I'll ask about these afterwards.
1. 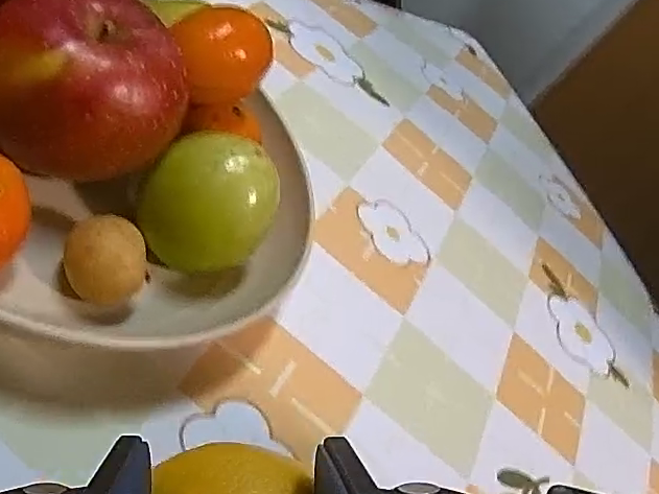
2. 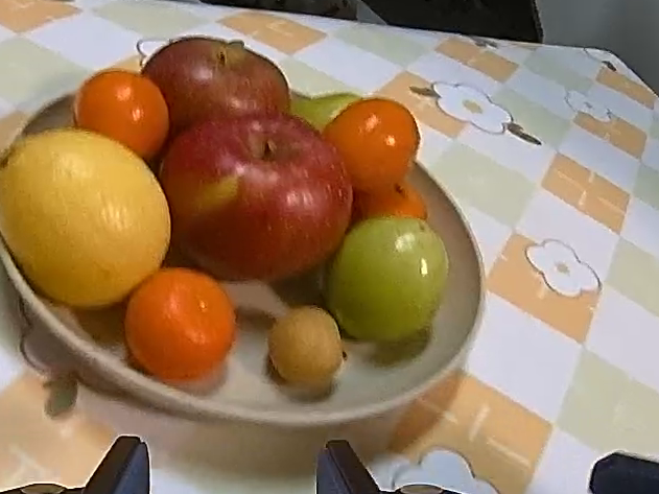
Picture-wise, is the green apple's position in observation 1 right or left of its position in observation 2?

left

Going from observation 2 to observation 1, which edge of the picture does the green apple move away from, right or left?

right

